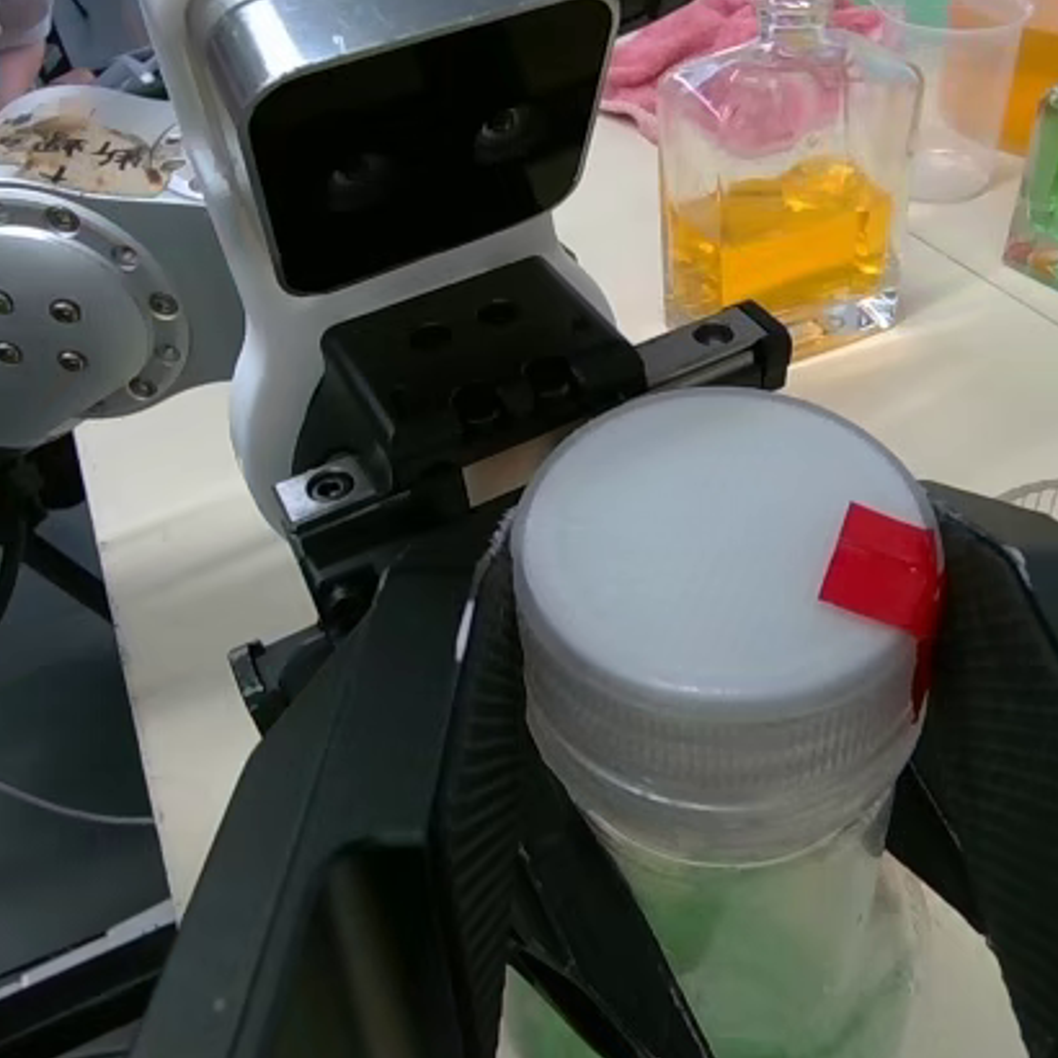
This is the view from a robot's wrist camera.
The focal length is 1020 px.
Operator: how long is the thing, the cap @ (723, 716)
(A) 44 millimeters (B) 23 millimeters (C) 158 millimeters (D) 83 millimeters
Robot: A
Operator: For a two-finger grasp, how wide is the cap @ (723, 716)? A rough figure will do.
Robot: 30 millimeters
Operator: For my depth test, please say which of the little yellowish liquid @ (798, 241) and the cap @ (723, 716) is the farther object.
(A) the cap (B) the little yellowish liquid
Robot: B
